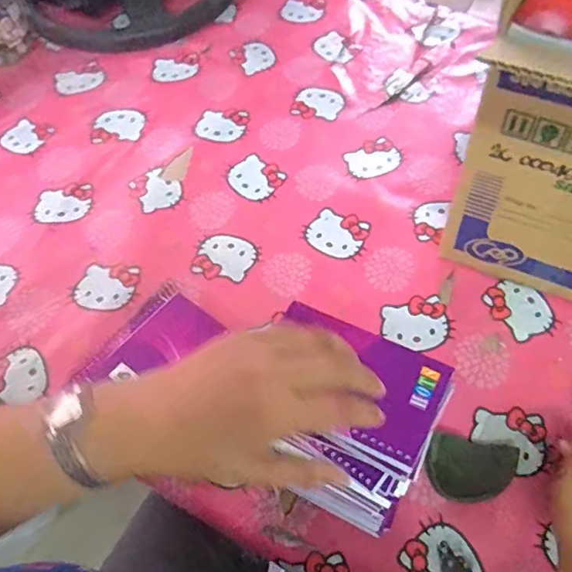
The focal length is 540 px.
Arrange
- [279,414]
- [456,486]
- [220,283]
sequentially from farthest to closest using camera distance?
[220,283], [456,486], [279,414]

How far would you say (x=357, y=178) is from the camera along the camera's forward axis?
0.772 meters

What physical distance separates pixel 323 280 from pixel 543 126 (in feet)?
0.995

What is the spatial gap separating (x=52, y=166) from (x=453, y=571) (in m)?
0.749

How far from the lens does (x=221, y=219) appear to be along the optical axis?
2.444 feet

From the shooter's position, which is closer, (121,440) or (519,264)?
(121,440)

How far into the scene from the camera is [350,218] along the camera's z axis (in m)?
0.732

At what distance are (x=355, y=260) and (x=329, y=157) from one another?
183 millimetres

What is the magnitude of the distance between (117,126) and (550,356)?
2.297ft

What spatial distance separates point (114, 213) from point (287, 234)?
24.9 centimetres

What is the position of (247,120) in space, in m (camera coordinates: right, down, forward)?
(-0.057, -0.248, 0.850)

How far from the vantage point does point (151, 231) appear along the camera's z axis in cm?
75.0

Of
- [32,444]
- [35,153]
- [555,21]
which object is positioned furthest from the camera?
[35,153]

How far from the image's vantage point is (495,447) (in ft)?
1.753

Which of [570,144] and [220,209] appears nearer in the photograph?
[570,144]

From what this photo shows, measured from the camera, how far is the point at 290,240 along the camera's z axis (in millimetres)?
720

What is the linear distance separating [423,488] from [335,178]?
436 millimetres

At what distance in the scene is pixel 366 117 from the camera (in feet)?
2.741

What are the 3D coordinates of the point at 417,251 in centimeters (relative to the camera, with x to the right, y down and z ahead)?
(17.0, -4.3, 69.3)

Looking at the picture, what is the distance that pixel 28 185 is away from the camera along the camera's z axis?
80.9 cm

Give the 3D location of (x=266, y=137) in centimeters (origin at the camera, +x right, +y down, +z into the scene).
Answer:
(-2.8, -21.9, 82.8)

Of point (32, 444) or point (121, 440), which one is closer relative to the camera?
point (121, 440)

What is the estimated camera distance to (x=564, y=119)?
46.9 cm
